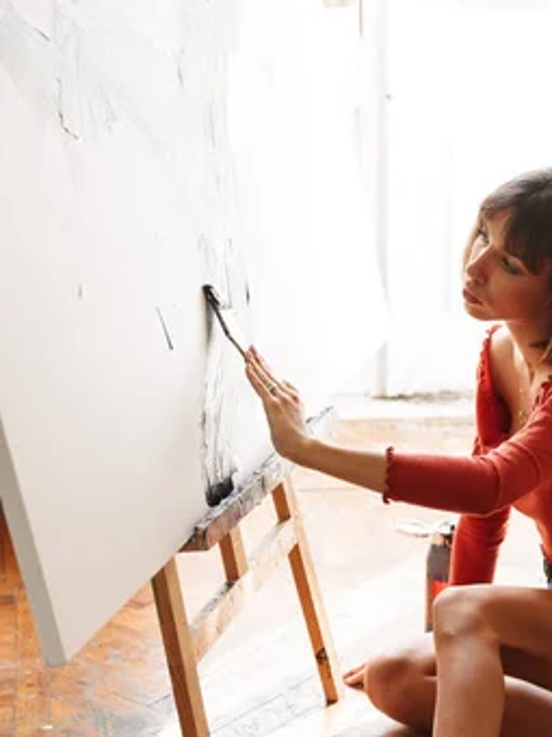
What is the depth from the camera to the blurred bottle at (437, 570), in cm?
255.1
